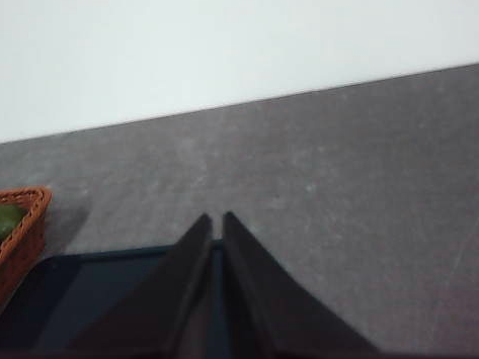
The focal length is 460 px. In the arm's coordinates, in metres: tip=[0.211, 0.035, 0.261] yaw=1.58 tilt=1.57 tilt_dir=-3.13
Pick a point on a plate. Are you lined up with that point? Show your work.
Plate: at (86, 303)
Going straight down, the gripper lands: below the picture
Offset right in the picture ≈ -0.204 m
Offset up in the picture ≈ 0.259 m
Picture right, in the arm's axes = (cos(yaw), sin(yaw)) = (cos(1.58), sin(1.58)) = (-0.009, 1.000)
Picture up, in the arm's axes = (-sin(yaw), cos(yaw)) = (-1.000, -0.009)
Move = offset right × picture right + offset up × picture up = -0.204 × (-0.009, 1.000) + 0.259 × (-1.000, -0.009) = (-0.257, -0.206) m
Target = tip + move = (0.211, 0.035) + (-0.257, -0.206) = (-0.046, -0.171) m
Length of the move = √((-0.257)² + (-0.206)²) = 0.329 m
Lined up (within 0.02 m)? 0.329 ≥ 0.02, so no
